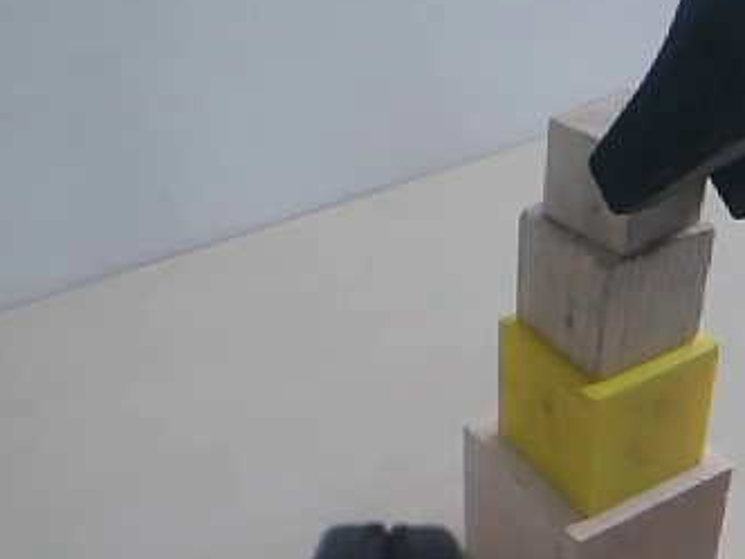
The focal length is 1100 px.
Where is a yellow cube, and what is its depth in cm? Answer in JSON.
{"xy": [606, 441], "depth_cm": 37.4}
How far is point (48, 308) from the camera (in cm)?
63.5
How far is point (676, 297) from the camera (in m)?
0.36
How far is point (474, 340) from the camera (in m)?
0.60
